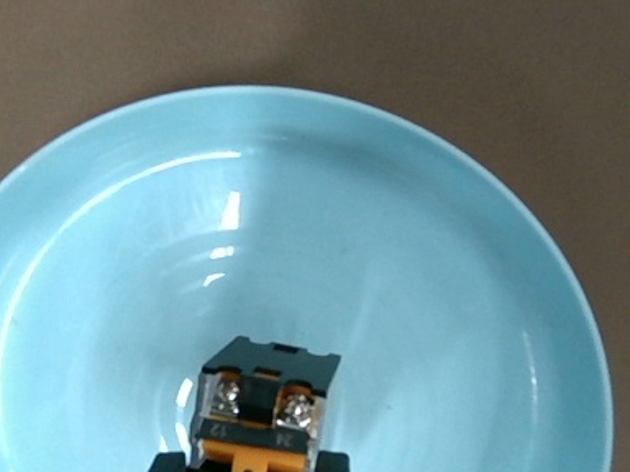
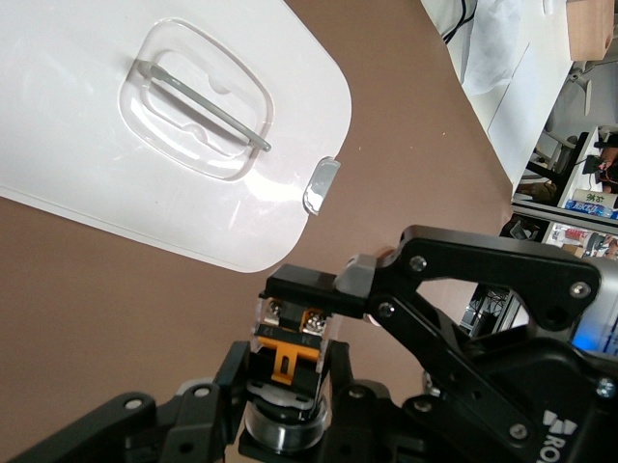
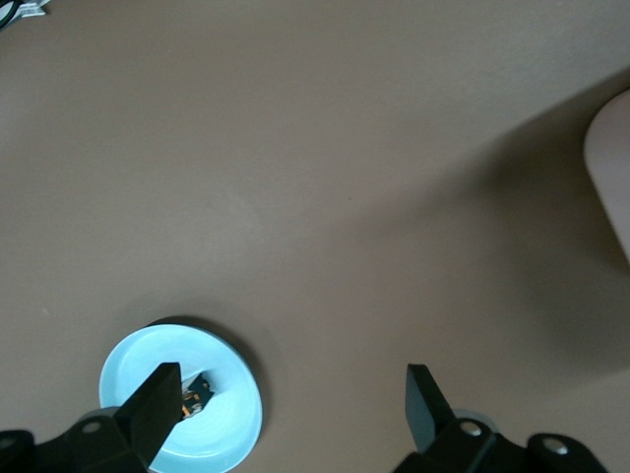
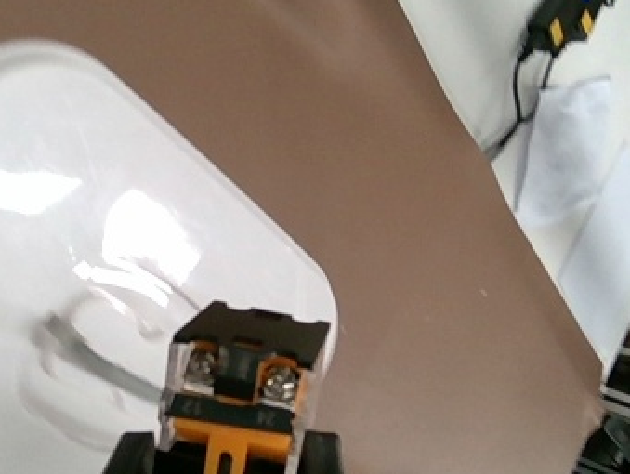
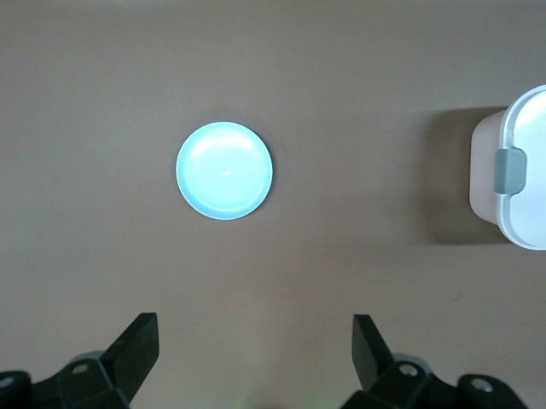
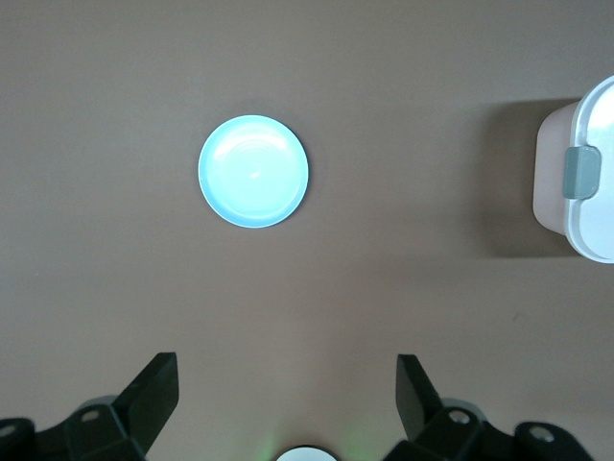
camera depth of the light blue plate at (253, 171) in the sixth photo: 0.627 m.
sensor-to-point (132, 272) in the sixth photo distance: 0.680 m.
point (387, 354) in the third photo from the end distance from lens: 0.837 m.
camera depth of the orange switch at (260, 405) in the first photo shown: 0.140 m.
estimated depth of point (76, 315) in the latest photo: 0.703 m.
